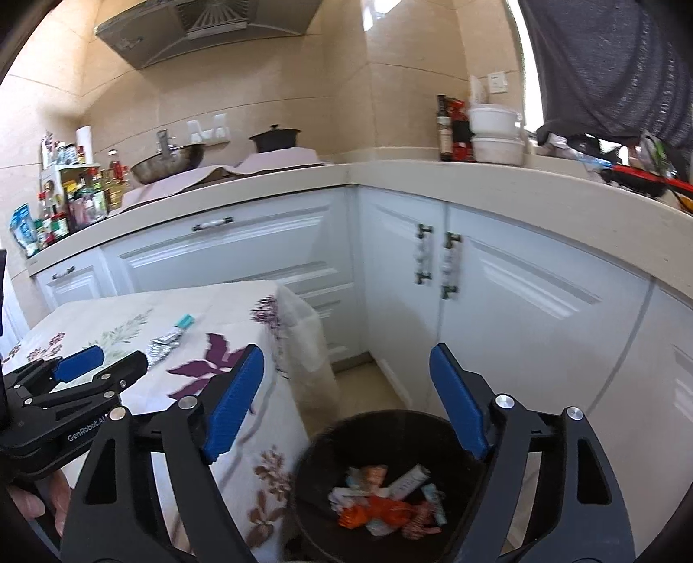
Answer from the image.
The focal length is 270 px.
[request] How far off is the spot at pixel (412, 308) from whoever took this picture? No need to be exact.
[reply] 61 centimeters.
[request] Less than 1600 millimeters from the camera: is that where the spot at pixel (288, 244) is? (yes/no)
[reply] Yes.
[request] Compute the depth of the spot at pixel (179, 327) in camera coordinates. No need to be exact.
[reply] 32 centimeters.
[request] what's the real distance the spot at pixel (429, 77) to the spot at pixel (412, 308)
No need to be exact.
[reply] 83 centimeters.
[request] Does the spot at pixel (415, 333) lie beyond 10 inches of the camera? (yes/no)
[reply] Yes.
